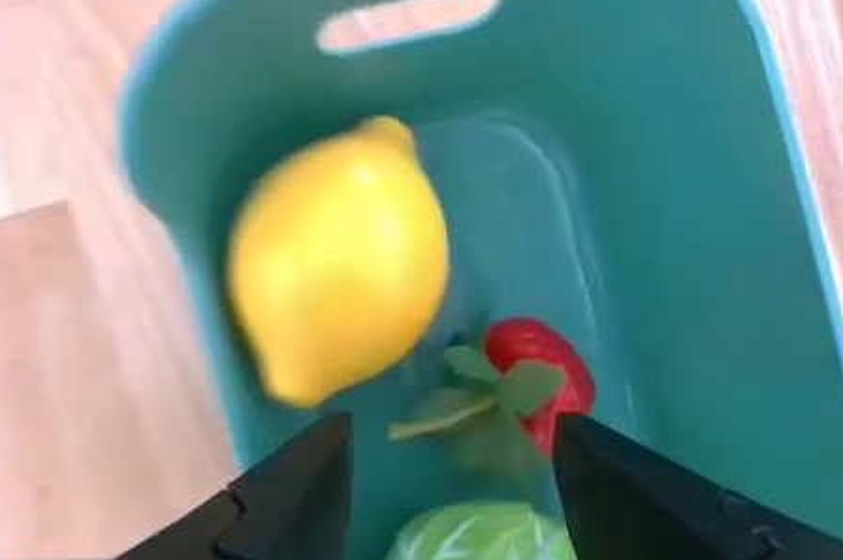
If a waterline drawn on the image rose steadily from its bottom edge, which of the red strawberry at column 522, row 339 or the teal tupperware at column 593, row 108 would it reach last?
The teal tupperware
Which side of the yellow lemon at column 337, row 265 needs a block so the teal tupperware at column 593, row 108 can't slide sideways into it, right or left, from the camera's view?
Right
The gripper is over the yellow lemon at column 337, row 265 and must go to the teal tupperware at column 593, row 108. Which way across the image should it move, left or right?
Right
